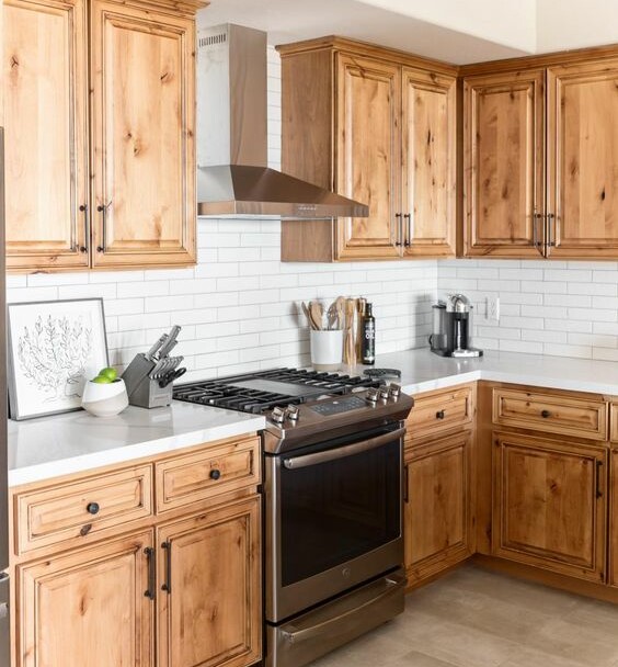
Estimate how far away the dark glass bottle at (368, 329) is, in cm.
449.6
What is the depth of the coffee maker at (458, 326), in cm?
477.3
